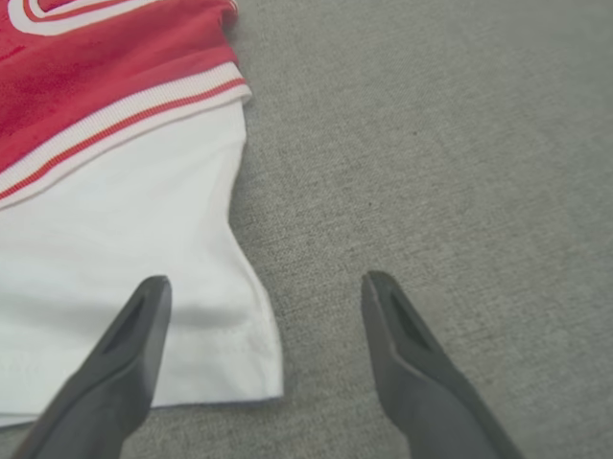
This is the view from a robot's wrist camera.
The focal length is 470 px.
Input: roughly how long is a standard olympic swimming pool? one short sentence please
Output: an olympic swimming pool is 50 metres long.
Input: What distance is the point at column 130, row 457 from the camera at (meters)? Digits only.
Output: 0.115
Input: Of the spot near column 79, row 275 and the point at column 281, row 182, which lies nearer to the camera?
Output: spot near column 79, row 275
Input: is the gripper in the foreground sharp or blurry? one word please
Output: blurry
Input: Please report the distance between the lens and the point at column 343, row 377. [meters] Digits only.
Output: 0.120
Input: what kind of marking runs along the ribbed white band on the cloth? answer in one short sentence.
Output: a thin red stripe runs along the band.
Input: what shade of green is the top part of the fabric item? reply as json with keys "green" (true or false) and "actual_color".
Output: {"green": false, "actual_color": "red"}
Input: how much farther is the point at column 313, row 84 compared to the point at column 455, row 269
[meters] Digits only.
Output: 0.045
